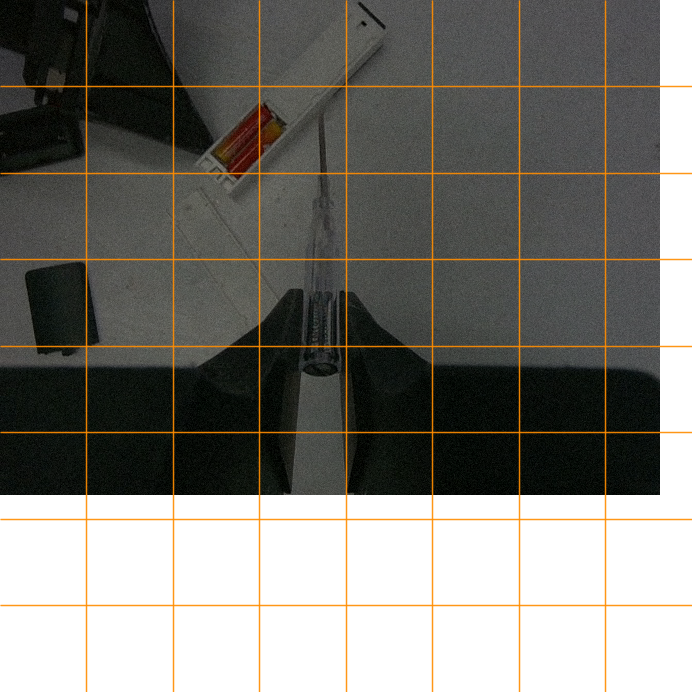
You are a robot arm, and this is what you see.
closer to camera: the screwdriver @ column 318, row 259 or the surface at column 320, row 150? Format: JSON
{"estimate": "screwdriver @ column 318, row 259"}
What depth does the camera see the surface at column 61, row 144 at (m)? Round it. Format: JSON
{"estimate_m": 0.26}
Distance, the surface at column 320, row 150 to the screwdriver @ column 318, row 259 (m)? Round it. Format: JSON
{"estimate_m": 0.15}
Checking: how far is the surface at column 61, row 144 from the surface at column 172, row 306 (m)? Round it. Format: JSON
{"estimate_m": 0.13}
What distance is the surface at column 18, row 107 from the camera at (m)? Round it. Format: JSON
{"estimate_m": 0.27}
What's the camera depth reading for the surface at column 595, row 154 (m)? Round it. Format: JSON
{"estimate_m": 0.29}
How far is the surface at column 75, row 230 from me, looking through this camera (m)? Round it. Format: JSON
{"estimate_m": 0.27}
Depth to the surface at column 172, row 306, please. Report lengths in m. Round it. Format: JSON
{"estimate_m": 0.27}
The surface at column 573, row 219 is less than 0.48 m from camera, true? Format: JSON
{"estimate": true}
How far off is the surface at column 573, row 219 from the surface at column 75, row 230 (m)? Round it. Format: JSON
{"estimate_m": 0.35}
